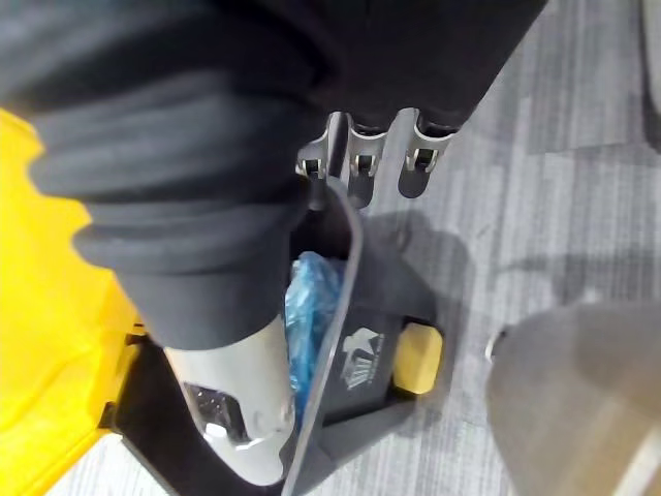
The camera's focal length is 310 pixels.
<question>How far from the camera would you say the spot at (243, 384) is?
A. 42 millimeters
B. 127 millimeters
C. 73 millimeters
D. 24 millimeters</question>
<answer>C</answer>
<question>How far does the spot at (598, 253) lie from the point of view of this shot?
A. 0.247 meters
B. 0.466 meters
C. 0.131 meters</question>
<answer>B</answer>
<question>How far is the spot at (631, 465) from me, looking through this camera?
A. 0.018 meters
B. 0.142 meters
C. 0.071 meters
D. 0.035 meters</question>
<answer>B</answer>
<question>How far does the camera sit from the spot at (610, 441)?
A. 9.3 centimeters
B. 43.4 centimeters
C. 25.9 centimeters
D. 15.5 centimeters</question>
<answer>D</answer>
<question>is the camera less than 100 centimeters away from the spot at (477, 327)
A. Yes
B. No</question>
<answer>A</answer>
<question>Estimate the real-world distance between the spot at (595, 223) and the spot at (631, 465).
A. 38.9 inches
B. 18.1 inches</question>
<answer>B</answer>
